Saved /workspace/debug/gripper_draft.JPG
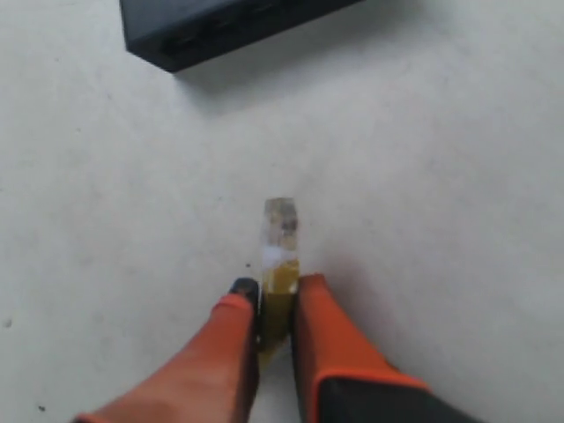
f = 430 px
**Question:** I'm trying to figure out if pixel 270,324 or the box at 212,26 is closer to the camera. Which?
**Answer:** Pixel 270,324.

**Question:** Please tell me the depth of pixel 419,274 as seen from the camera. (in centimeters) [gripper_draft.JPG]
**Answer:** 12.4 cm.

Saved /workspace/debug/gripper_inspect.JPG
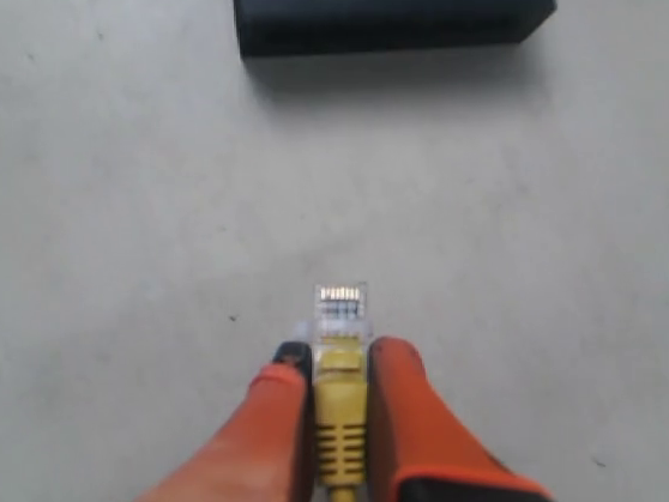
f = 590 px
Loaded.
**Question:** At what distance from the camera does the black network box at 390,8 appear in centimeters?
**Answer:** 14.1 cm.

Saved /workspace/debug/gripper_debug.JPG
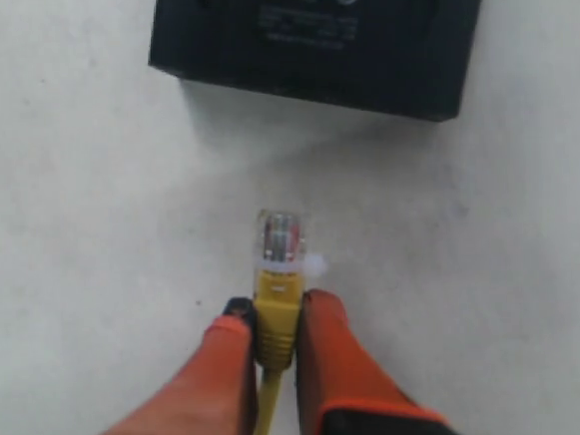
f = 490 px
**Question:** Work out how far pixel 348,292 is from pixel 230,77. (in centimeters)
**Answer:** 7.8 cm.

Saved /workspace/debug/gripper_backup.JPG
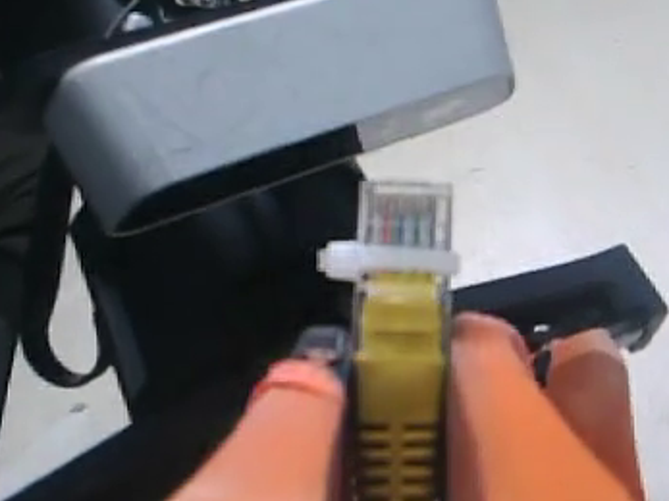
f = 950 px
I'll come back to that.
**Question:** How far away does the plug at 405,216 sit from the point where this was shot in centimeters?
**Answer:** 11.7 cm.

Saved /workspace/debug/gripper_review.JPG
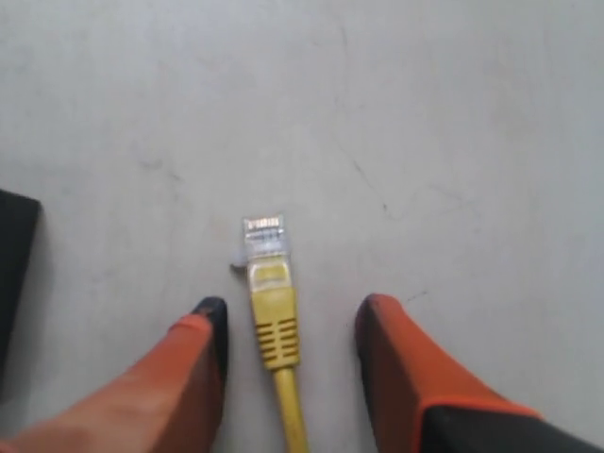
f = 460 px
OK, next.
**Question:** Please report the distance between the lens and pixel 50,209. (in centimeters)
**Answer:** 12.2 cm.

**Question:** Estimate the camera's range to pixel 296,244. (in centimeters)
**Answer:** 13.5 cm.

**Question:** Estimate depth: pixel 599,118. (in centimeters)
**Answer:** 15.9 cm.

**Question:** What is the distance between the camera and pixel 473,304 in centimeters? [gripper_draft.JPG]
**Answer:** 11.8 cm.

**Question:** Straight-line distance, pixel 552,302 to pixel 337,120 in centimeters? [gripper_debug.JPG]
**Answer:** 8.7 cm.

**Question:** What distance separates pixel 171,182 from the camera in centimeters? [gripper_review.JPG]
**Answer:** 13.0 cm.

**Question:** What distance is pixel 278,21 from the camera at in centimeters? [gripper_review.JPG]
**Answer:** 14.1 cm.

